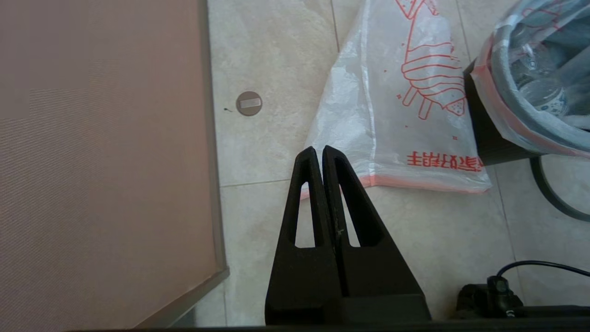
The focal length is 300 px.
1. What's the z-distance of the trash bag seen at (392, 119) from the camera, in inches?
22.7 inches
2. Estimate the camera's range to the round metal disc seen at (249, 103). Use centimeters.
69.7 centimeters
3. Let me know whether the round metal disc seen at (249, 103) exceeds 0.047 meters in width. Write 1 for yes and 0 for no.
1
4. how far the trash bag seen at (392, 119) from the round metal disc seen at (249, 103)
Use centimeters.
32.1 centimeters
